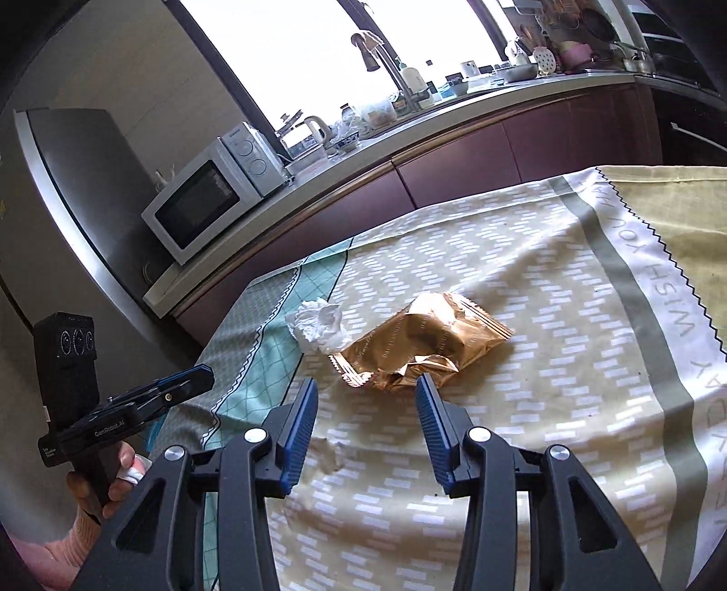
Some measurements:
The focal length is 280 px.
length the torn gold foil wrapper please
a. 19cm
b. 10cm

b. 10cm

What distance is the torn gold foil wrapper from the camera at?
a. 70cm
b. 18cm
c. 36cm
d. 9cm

b. 18cm

